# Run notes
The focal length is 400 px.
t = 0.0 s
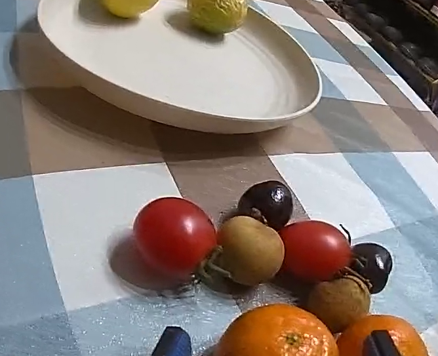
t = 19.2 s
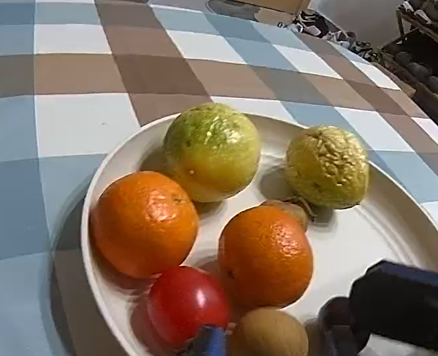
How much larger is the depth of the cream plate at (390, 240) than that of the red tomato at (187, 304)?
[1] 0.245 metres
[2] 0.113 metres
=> [2] 0.113 metres
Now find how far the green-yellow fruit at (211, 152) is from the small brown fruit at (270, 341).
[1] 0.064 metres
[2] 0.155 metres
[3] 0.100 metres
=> [3] 0.100 metres
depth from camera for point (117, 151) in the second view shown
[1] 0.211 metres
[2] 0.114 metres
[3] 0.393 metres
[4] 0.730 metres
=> [1] 0.211 metres
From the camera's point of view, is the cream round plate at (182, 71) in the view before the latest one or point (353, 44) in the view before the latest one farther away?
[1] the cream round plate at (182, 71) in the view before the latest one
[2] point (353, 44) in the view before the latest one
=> [2] point (353, 44) in the view before the latest one
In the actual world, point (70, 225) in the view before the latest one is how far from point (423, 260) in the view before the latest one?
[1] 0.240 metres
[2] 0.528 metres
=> [1] 0.240 metres
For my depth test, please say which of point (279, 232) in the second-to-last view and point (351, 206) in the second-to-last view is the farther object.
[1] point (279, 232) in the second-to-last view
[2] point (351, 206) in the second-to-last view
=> [2] point (351, 206) in the second-to-last view
